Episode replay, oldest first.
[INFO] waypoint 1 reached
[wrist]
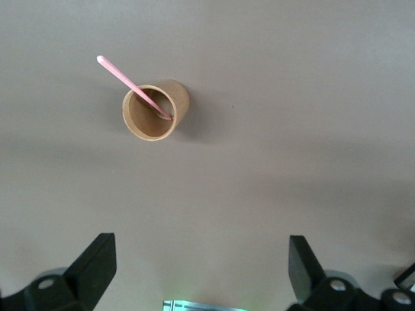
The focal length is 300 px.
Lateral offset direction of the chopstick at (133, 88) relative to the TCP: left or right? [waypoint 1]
left
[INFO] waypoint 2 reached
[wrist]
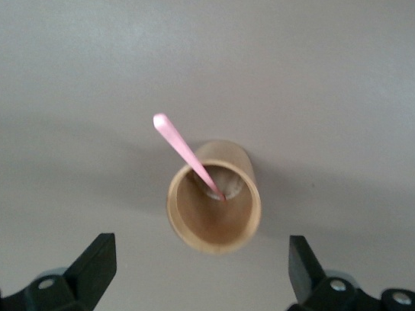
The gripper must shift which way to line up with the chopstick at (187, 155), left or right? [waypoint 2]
left
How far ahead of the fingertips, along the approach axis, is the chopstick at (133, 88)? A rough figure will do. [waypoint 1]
25 cm
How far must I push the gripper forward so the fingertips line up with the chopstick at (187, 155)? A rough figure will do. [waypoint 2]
5 cm
